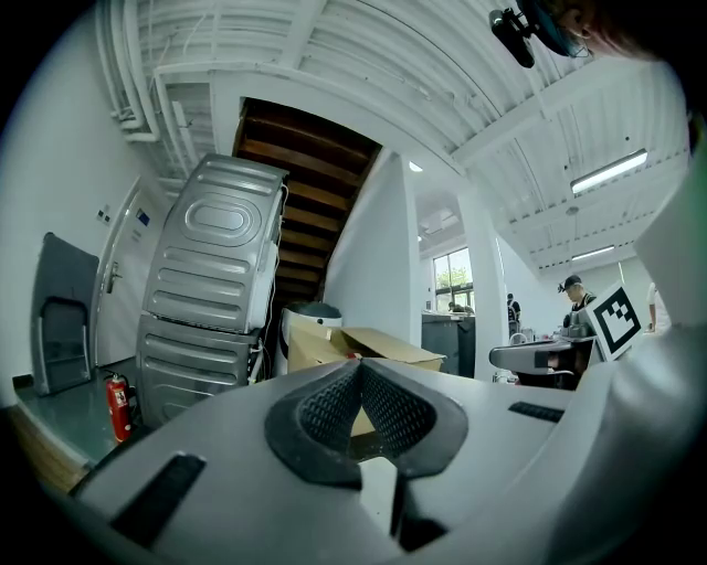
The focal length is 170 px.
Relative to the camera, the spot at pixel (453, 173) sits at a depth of 1.34 meters.
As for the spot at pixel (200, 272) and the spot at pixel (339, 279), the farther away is the spot at pixel (339, 279).
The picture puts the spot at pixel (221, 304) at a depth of 0.55 meters.
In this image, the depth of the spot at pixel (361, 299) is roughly 1.44 meters.
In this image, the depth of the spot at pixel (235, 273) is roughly 0.59 meters.
